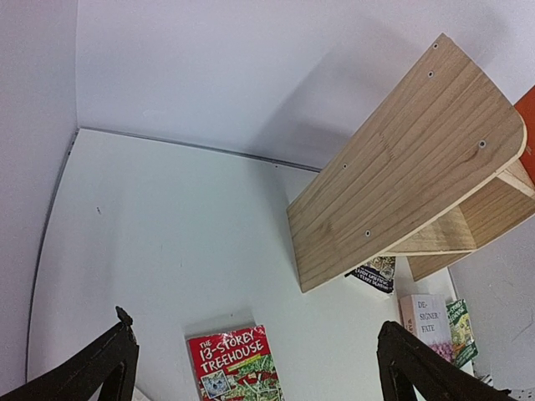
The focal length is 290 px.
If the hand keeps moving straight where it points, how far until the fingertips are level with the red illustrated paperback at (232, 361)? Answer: about 19.0 cm
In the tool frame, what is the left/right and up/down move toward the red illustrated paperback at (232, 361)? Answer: 4.3 cm left and 32.6 cm down
